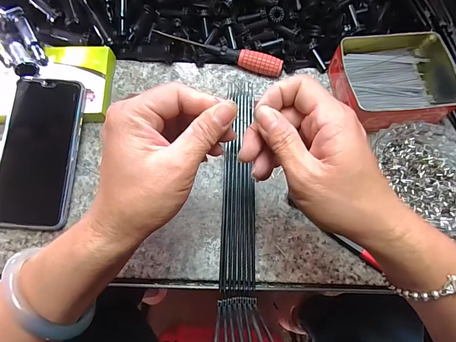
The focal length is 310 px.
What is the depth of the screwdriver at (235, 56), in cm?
38.2
